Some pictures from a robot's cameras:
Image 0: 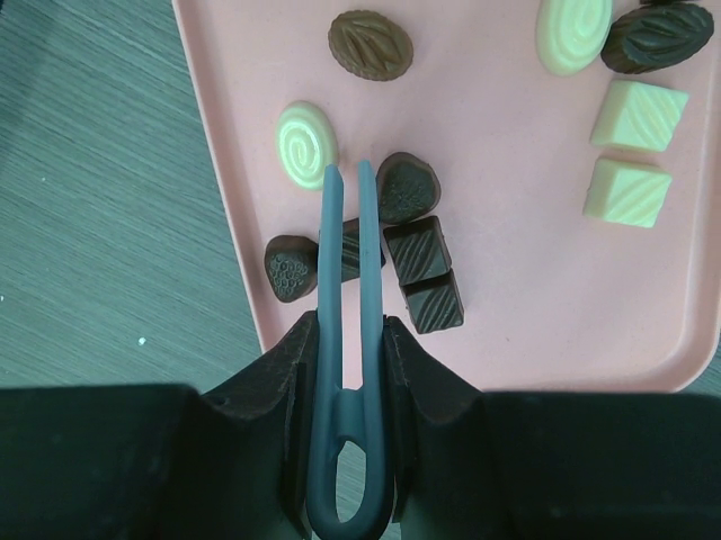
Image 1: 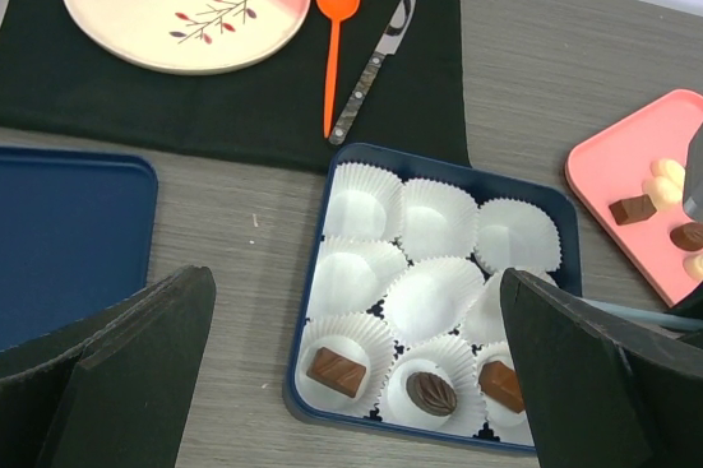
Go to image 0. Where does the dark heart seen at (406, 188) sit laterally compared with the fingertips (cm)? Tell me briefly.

2.1 centimetres to the right, approximately.

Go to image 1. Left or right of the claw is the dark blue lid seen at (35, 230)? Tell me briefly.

Going by the photo, left.

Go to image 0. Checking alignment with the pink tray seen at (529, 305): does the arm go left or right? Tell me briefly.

Right.

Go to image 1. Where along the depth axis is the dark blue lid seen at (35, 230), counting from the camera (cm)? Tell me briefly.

Approximately 33.3 centimetres.

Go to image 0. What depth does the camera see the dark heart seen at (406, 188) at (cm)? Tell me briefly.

Estimated at 18.7 centimetres.

